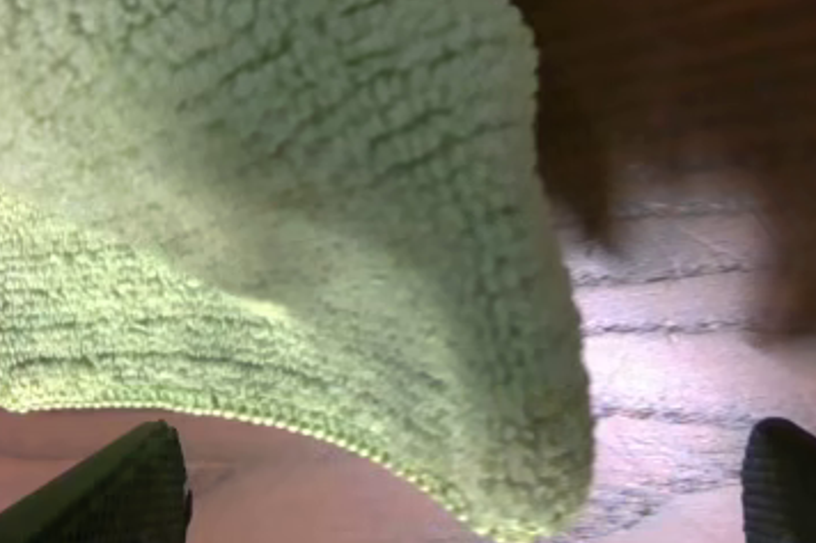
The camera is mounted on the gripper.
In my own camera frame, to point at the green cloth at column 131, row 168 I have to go up.
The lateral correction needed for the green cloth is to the left.
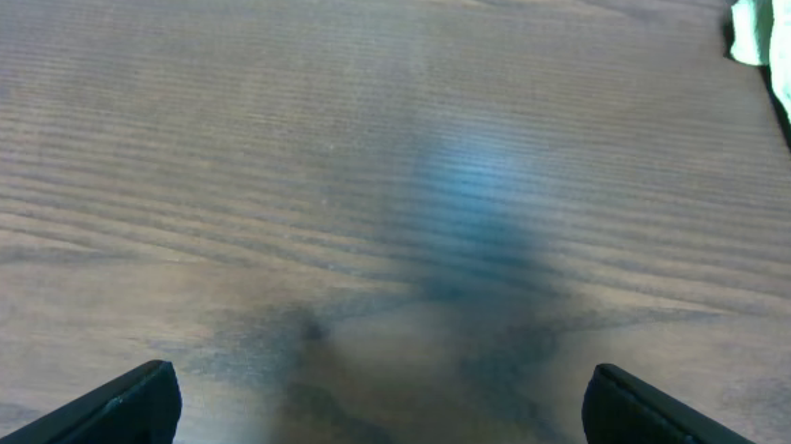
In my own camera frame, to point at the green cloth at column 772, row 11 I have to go up.
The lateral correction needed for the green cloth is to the right.
